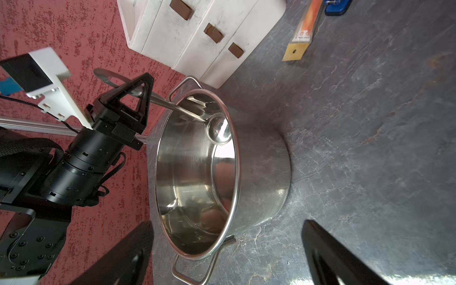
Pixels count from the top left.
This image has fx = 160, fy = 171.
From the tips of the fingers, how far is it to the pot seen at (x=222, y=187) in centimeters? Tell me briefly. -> 33.2 centimetres from the fingertips.
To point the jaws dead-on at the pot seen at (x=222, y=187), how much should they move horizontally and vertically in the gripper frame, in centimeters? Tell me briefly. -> Go 1.1 centimetres left and 20.4 centimetres down.
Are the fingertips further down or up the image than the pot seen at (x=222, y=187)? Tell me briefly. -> In the image, the fingertips appear further down.
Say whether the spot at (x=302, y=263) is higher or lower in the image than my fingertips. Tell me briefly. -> The spot at (x=302, y=263) is lower in the image.
